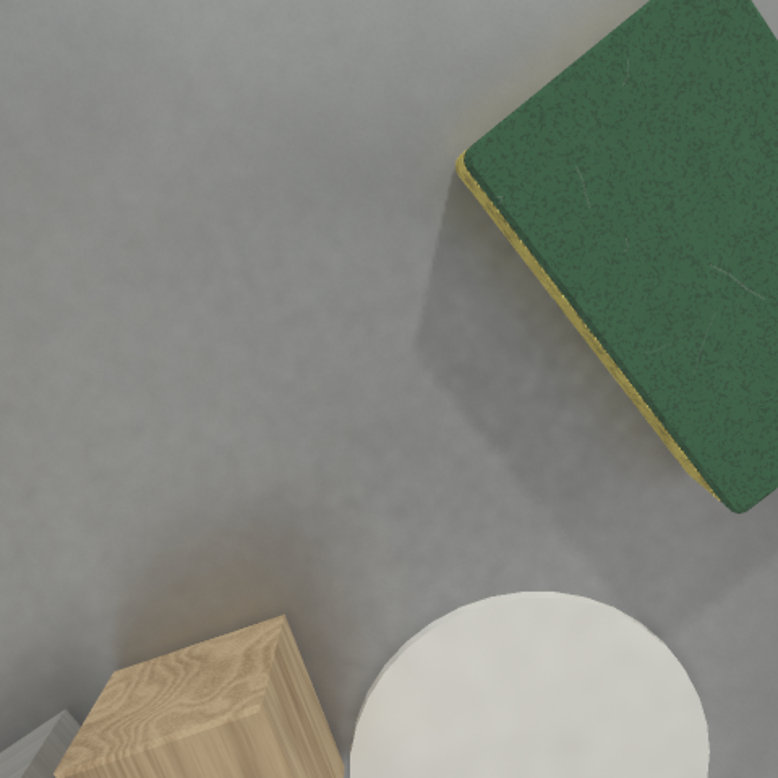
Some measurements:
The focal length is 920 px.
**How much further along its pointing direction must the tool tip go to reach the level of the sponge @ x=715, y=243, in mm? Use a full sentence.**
The along-axis distance from the fingertips to the sponge @ x=715, y=243 works out to 115 millimetres.

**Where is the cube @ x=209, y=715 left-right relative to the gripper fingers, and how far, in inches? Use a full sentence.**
In the left-right direction, the cube @ x=209, y=715 is displaced from the claw by 1.7 inches to the left.

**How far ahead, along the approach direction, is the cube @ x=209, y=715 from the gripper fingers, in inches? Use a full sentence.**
The axial distance from the jaws to the cube @ x=209, y=715 is 2.9 inches.

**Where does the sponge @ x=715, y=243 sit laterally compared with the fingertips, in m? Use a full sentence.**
The horizontal offset in the image from the tool tip to the sponge @ x=715, y=243 is 0.066 metres to the right.

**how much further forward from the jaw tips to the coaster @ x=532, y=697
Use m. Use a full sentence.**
Counting only the direction the gripper points, the coaster @ x=532, y=697 is ahead of the jaw tips by 0.111 metres.

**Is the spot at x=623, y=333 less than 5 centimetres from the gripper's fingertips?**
nope

